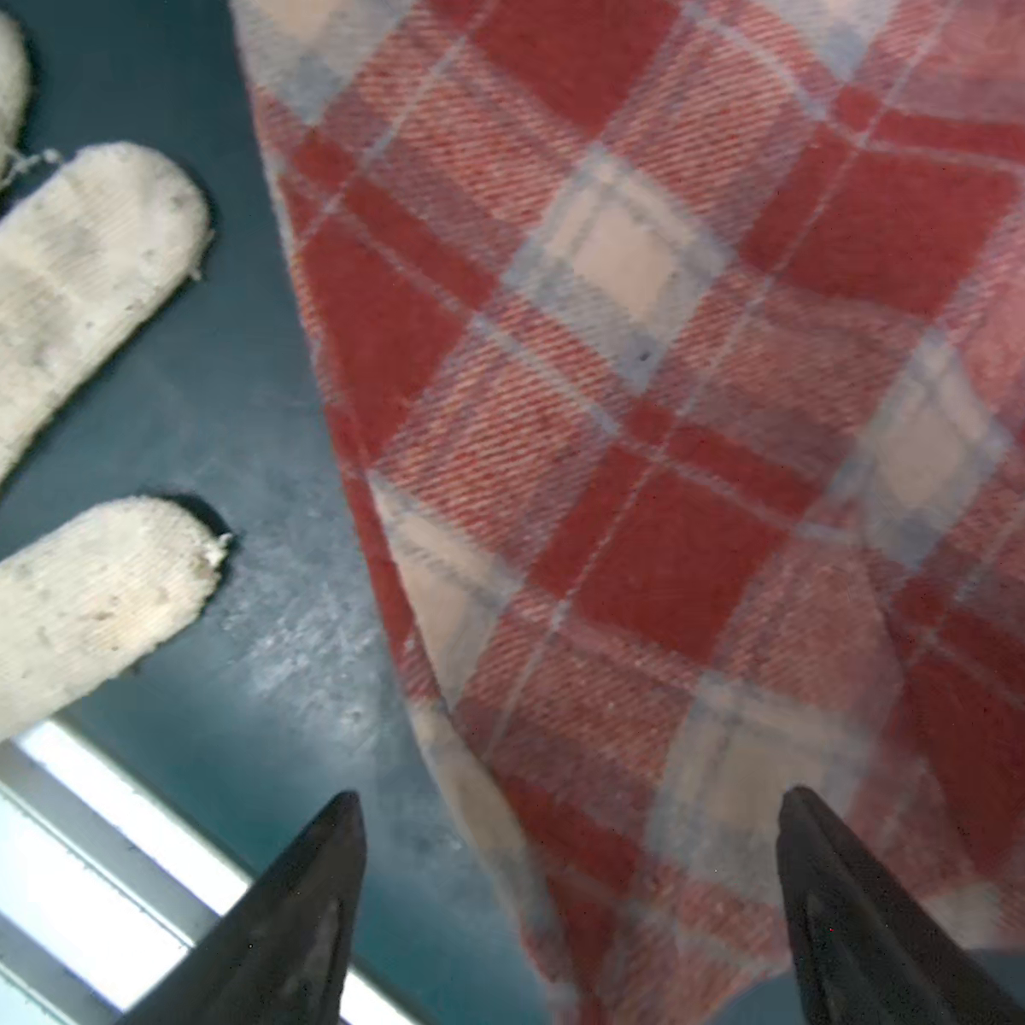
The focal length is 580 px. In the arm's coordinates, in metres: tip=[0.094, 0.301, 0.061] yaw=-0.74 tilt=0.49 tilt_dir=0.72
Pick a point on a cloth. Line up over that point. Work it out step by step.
Cloth: at (834, 329)
Going straight down, the gripper lands at: (544, 716)
Offset right in the image ≈ 0.074 m
Offset up in the image ≈ 0.092 m
Image right, in the arm's axes = (cos(yaw), sin(yaw)) = (cos(-0.74), sin(-0.74)) = (0.738, -0.674)
Image up, in the arm's axes = (-sin(yaw), cos(yaw)) = (0.674, 0.738)
Move = offset right · image right + offset up · image up = 0.074 · (0.738, -0.674) + 0.092 · (0.674, 0.738) = (0.117, 0.018) m
Goal = tip + move = (0.094, 0.301) + (0.117, 0.018) = (0.211, 0.319) m
Distance to move = √(0.117² + 0.018²) = 0.118 m
Already lined up (within 0.02 m)? 0.118 ≥ 0.02, so no
